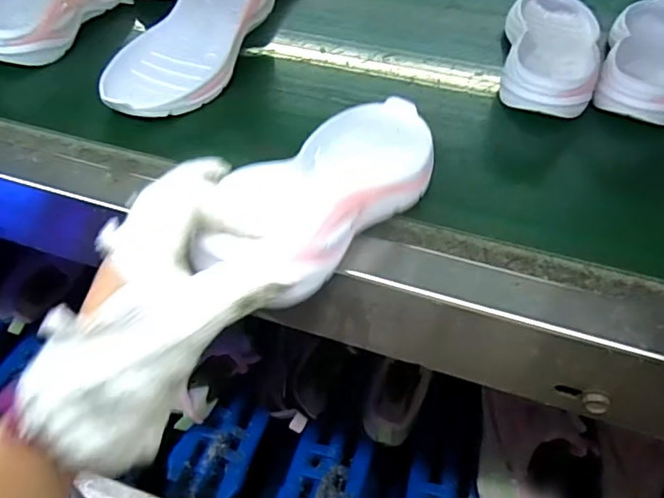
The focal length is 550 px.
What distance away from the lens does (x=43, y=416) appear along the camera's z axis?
0.22 metres

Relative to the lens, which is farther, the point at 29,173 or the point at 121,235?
the point at 29,173

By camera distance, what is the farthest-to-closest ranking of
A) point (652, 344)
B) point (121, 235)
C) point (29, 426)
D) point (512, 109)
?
1. point (512, 109)
2. point (652, 344)
3. point (121, 235)
4. point (29, 426)

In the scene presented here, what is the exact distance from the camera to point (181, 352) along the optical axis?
23.1cm

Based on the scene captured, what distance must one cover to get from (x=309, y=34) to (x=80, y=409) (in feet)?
1.67

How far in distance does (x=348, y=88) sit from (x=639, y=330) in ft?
1.02

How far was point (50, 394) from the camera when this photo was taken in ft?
0.73

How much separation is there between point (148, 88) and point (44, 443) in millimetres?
326

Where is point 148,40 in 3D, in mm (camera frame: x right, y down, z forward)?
(-171, -195, 504)

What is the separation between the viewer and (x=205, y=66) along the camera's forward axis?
493 mm

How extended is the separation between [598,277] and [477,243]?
0.256 feet

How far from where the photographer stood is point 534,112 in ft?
1.63

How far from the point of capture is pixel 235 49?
1.633 feet

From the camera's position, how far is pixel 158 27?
51.6 cm

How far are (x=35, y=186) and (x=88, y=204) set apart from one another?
4.1 cm

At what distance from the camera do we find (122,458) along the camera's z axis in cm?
23.0

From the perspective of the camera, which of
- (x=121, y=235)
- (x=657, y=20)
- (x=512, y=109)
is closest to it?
(x=121, y=235)

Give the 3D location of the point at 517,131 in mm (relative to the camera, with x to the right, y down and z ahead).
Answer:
(163, -104, 499)

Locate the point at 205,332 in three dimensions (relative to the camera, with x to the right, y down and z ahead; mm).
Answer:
(-55, 36, 238)

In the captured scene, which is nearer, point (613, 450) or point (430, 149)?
point (430, 149)

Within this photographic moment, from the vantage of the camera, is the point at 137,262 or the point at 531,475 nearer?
the point at 137,262

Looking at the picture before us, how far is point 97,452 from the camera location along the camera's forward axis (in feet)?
0.73

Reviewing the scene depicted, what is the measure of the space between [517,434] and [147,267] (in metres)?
0.58
